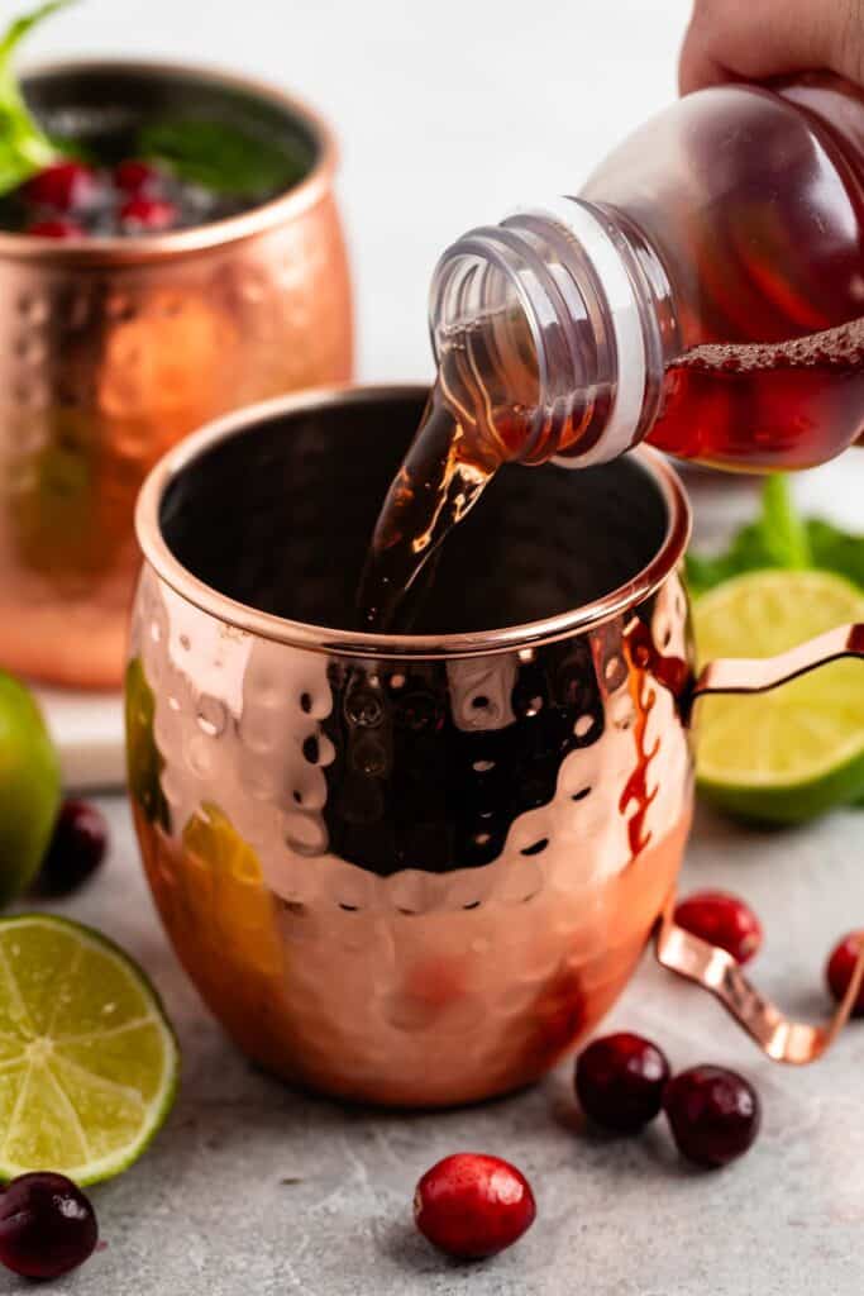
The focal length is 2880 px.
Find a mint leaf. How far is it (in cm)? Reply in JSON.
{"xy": [220, 157], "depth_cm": 62.4}
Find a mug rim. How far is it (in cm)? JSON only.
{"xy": [372, 639], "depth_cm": 43.1}
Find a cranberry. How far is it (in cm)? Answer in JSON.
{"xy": [473, 1205], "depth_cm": 45.4}
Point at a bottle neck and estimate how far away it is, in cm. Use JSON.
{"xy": [557, 328], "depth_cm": 42.1}
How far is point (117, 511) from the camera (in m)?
0.570
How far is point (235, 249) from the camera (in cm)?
56.3
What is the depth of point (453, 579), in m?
0.522
